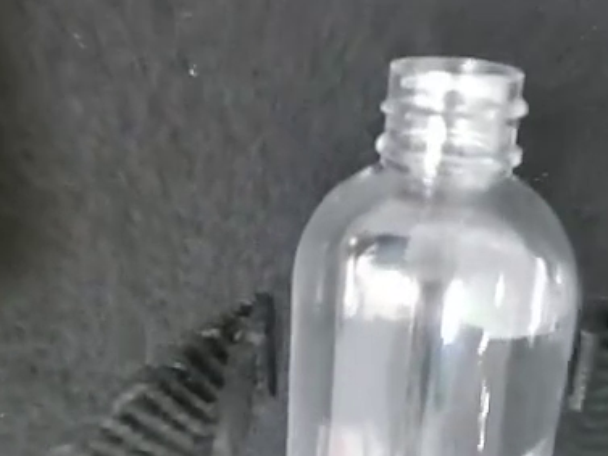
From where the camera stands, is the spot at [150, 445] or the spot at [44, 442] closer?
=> Of the spot at [150, 445] and the spot at [44, 442], the one in front from the camera's view is the spot at [150, 445].
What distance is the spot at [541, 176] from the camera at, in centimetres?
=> The distance from the camera to the spot at [541, 176] is 12.2 centimeters.
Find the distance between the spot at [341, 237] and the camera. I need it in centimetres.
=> The distance from the camera to the spot at [341, 237] is 12.8 centimeters.
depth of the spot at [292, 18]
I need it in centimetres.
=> The z-distance from the camera to the spot at [292, 18] is 11.5 centimeters.
